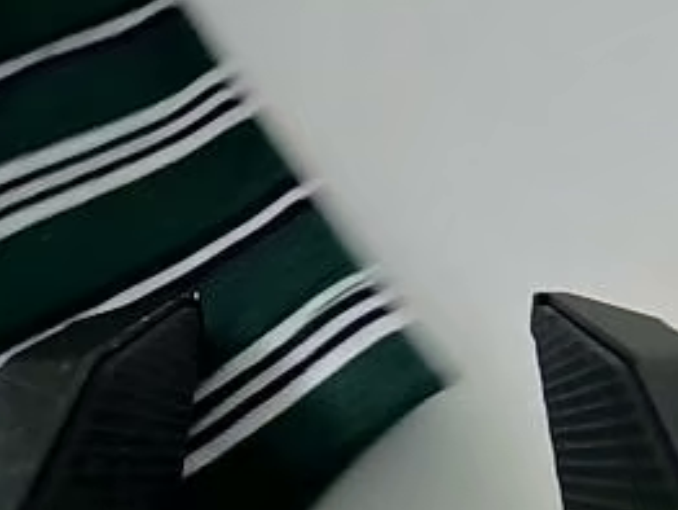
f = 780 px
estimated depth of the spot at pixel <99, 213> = 10.8 cm.
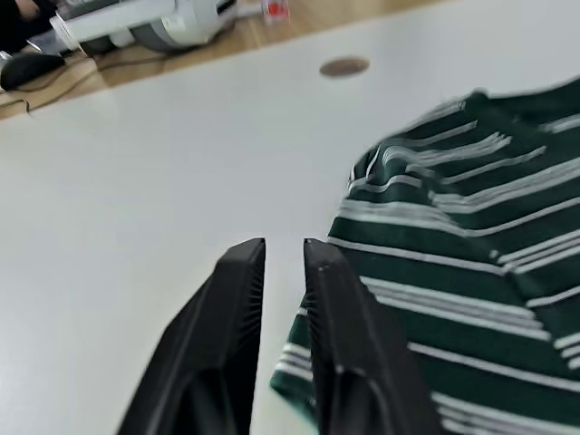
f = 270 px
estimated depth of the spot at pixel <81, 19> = 35.9 cm.
